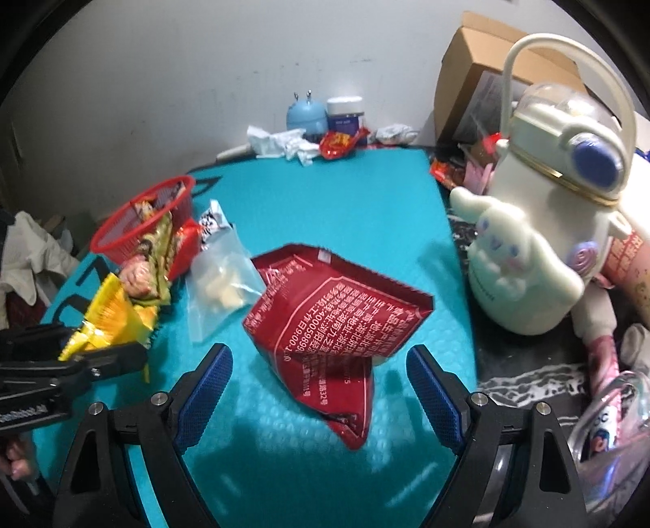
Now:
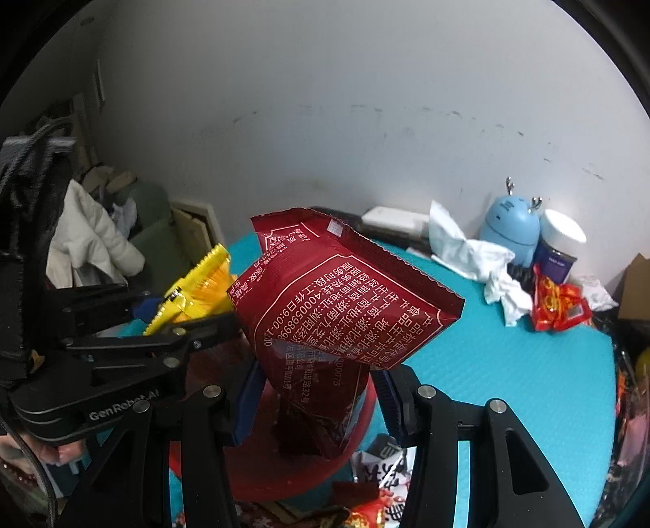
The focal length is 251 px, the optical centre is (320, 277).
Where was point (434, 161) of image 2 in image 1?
[251, 105]
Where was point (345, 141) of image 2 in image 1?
[200, 117]
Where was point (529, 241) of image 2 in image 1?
[314, 117]
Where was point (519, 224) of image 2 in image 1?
[304, 111]
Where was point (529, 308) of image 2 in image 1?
[316, 148]
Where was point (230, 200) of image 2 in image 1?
hidden
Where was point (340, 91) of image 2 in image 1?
[190, 88]
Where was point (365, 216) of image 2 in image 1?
[218, 155]
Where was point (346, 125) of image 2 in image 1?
[198, 107]
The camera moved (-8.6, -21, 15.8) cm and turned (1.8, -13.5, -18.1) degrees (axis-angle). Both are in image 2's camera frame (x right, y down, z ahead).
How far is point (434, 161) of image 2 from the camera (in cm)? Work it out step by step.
Same point in image 1: (251, 105)
Lens distortion: too large to triangulate
Estimated depth ≈ 30.9 cm
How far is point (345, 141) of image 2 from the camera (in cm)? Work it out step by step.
Same point in image 1: (200, 117)
Lens distortion: too large to triangulate
Estimated depth ≈ 37.2 cm
